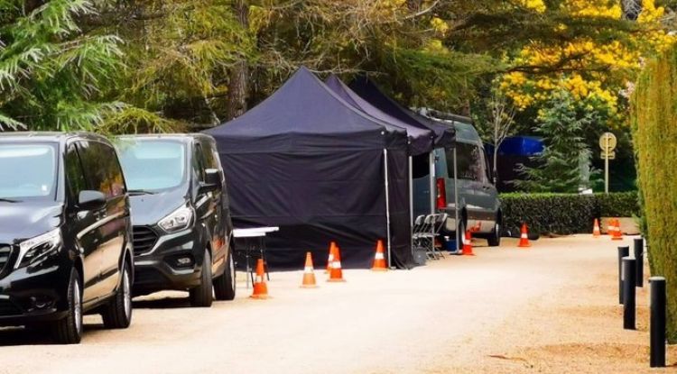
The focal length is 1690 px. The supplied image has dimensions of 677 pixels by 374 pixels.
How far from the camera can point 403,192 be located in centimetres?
2997

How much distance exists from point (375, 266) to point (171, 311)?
9.33 metres

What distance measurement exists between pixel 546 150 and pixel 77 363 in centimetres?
4250

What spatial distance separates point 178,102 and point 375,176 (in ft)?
25.8

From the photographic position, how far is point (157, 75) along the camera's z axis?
32.3 metres

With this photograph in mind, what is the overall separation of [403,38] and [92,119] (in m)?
16.8

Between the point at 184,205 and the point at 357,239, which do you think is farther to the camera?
the point at 357,239

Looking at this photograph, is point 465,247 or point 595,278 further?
point 465,247

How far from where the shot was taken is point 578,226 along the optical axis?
163 feet

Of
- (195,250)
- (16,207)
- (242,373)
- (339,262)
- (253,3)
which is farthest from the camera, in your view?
(253,3)

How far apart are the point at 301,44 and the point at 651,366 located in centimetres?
2369

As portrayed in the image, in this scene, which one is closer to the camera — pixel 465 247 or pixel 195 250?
pixel 195 250

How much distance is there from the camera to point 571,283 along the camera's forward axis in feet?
83.6

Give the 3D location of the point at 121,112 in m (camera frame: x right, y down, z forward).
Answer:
(-3.09, -1.07, 24.02)

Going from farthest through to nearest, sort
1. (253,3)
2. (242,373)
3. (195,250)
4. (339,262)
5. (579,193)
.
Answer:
1. (579,193)
2. (253,3)
3. (339,262)
4. (195,250)
5. (242,373)

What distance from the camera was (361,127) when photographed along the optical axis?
2914 cm

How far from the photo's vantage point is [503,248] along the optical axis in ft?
132

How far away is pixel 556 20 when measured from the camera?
40531 millimetres

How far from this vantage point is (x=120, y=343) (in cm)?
1505

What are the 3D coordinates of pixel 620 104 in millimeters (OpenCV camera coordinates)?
(9895, -2913, 59156)

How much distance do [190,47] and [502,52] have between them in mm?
20770

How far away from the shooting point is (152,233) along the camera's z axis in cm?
1969

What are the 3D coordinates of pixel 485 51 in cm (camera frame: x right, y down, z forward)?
(389, -359, 4475)
